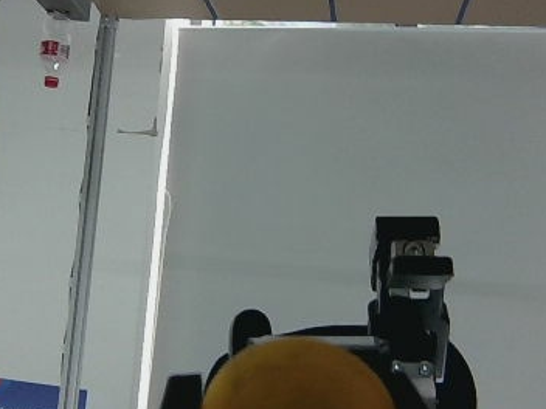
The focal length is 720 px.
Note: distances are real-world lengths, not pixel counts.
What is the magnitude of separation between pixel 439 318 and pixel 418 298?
0.01 m

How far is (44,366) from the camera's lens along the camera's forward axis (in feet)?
8.39

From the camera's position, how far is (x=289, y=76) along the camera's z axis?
8.560 ft

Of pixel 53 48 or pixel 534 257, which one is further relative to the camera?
pixel 534 257

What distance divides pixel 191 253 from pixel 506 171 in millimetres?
1126

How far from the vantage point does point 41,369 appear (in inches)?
100.68

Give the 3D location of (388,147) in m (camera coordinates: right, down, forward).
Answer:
(0.403, -0.199, 2.540)

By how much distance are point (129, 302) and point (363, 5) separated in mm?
1586

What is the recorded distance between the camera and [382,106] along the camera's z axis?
100.60 inches

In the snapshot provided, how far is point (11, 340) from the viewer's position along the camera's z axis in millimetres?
2582

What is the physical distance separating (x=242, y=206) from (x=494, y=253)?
2.845 feet

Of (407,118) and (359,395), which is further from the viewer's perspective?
(407,118)

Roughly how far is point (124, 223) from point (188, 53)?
0.68 meters

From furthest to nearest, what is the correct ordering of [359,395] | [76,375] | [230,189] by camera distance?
1. [230,189]
2. [76,375]
3. [359,395]

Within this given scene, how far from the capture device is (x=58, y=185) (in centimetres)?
260.1

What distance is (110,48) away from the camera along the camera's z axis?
1459 millimetres

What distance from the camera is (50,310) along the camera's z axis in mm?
2570

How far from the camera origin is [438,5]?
4.306 ft

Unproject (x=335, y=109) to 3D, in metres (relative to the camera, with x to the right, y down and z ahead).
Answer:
(0.224, -0.341, 2.577)

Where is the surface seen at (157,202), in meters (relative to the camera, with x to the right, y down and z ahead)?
(-0.417, -0.008, 2.591)

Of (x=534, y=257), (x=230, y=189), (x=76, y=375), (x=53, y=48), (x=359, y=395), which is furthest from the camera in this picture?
(x=230, y=189)

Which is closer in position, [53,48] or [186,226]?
[53,48]

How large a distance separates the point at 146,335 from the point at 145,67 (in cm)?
98.0
